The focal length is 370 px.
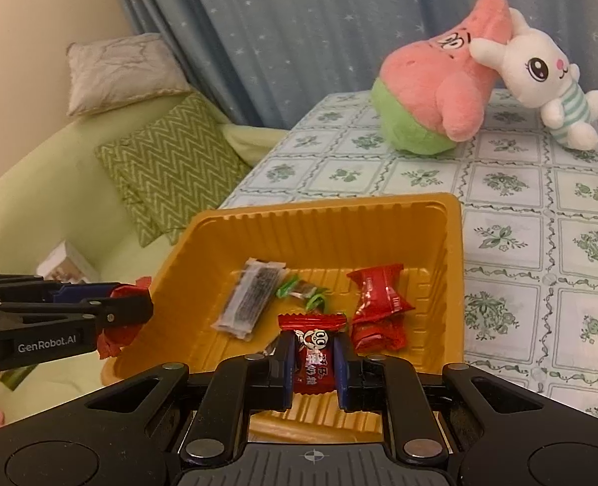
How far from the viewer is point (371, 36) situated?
76.3 centimetres

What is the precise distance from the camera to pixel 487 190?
36.4 centimetres

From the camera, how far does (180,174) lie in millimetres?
1115

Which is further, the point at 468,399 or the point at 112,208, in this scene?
the point at 112,208

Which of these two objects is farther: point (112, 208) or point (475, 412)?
point (112, 208)

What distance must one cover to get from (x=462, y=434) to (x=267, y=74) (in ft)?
4.056

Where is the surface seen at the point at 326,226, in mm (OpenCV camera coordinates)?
(25, -15, 341)

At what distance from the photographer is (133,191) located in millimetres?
1130

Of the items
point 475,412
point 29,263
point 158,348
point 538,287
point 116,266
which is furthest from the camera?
point 116,266

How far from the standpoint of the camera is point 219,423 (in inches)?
2.53

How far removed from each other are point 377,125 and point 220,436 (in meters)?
0.551

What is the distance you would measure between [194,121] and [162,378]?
3.913ft

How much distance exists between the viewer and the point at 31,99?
1.054 meters

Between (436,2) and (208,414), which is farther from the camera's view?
(436,2)

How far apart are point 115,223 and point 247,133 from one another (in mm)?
546

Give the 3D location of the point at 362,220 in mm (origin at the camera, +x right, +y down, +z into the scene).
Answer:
(56, -20, 324)

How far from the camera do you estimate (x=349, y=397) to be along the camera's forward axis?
0.089 m

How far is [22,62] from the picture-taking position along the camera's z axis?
99.4 centimetres

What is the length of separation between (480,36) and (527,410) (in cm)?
44.3

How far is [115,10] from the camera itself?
1202 mm

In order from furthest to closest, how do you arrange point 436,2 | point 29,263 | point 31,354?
point 29,263, point 436,2, point 31,354

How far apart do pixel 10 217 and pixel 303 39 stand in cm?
102.5

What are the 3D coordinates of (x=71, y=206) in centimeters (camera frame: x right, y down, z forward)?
(-74.3, -12.4, 105.0)
